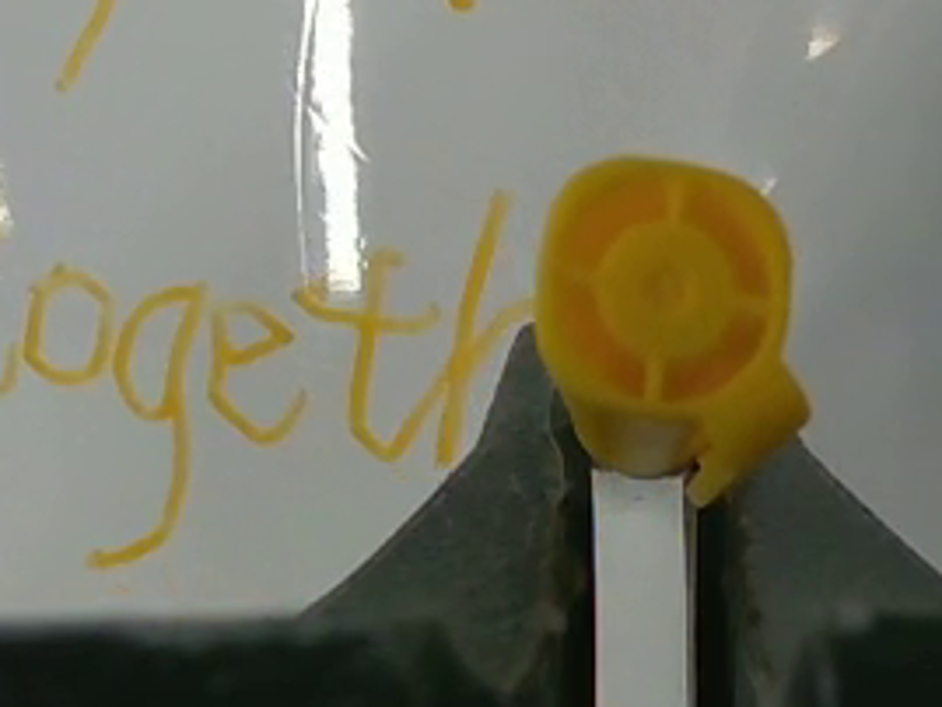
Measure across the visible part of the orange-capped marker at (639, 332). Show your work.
True size ≈ 1.4 cm
Opposite edges: (542, 344), (786, 316)
Size in the image = √((786 − 542)² + (344 − 316)²) = 246 px
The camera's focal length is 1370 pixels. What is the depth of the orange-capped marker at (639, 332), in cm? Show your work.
Depth = focal length × true size ÷ size in the image = 1370 × 1.4 ÷ 246 = 7.8 cm
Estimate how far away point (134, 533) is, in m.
0.25
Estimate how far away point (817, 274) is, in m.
0.20
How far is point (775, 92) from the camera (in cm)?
19.9
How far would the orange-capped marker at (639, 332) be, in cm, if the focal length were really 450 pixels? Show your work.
Depth = focal length × true size ÷ size in the image = 450 × 1.4 ÷ 246 = 2.6 cm
